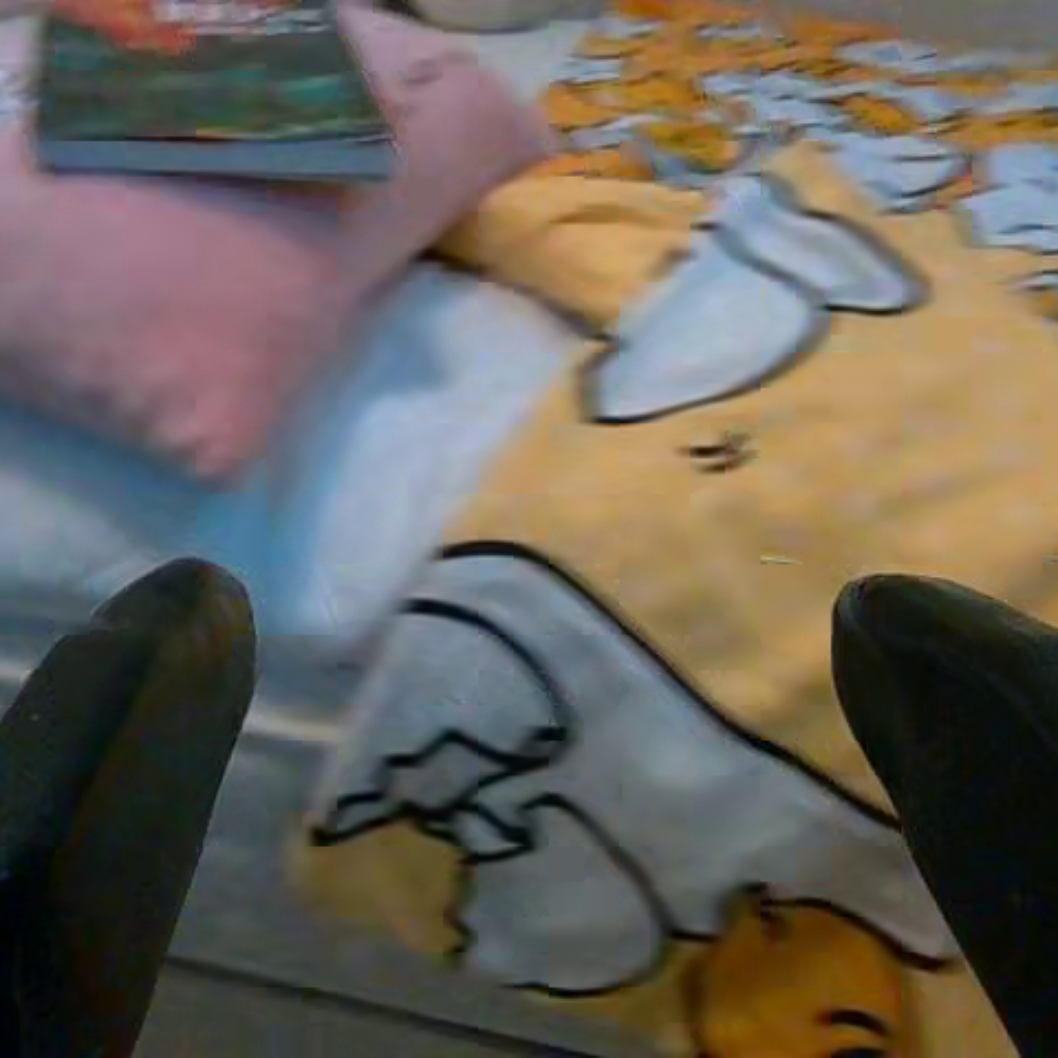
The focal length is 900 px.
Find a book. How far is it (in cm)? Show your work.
Position in the image: (153, 87)
Edge pixels: (38, 90), (369, 90)
Apparent size = 369 - 38 = 331 px
True size ≈ 13.6 cm
Distance from the camera = focal length · true size / apparent size = 900 · 13.6 / 331 = 37.0 cm
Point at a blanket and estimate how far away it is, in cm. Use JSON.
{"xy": [867, 274], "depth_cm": 37.9}
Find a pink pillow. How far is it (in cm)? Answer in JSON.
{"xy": [153, 309], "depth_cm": 33.5}
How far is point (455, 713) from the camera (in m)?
0.342
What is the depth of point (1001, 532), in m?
0.301
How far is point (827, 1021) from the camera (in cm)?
34.4
